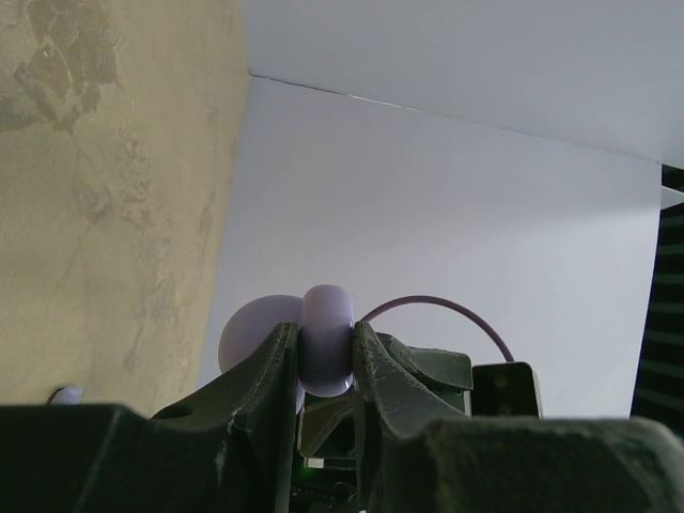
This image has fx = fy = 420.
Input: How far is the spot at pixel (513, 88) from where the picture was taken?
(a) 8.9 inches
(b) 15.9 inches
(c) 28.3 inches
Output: (c) 28.3 inches
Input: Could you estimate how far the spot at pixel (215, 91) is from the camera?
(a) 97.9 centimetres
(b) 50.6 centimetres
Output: (b) 50.6 centimetres
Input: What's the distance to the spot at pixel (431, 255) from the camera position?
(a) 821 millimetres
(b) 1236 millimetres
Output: (a) 821 millimetres
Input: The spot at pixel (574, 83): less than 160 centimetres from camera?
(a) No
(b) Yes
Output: (b) Yes
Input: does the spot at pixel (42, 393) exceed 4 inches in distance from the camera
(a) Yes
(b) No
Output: (a) Yes
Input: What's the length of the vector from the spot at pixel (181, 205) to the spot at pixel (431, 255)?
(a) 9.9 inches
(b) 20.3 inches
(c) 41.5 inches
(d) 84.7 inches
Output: (b) 20.3 inches
